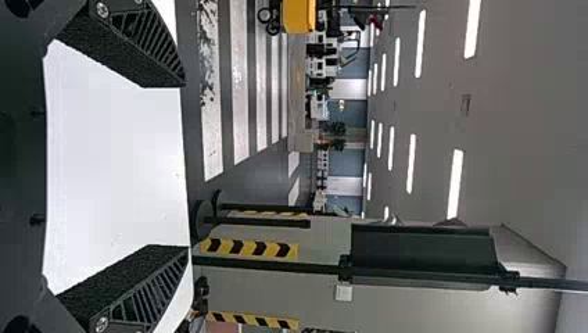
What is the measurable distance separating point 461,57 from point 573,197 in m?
2.583

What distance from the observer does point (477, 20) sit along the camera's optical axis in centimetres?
353.7

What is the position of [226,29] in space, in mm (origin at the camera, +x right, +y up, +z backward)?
(-686, 1292, -2859)

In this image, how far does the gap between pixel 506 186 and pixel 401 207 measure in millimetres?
4223

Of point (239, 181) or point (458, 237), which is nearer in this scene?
point (458, 237)

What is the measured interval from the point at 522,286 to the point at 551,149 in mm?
1399

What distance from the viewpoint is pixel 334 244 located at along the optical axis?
8.084 feet

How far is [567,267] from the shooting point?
6.780 feet

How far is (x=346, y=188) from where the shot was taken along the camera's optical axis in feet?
41.614

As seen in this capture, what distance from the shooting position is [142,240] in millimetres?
510

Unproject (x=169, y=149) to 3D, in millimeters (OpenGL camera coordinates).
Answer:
(-252, 31, -588)

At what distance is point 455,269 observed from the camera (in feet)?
4.902

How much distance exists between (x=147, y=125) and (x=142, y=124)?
14 millimetres

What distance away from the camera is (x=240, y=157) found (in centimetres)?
341.1

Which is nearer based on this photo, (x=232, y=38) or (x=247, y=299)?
(x=247, y=299)

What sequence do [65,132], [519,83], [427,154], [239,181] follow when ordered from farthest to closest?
[427,154]
[239,181]
[519,83]
[65,132]

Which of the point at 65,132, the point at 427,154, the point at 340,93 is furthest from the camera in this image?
the point at 340,93

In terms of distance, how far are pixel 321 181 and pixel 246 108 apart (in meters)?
9.486

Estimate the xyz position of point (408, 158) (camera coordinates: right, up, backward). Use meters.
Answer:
(2.400, 0.139, -6.587)

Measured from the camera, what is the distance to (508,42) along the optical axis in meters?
2.890

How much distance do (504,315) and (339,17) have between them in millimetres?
8650

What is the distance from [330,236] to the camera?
2.596 m
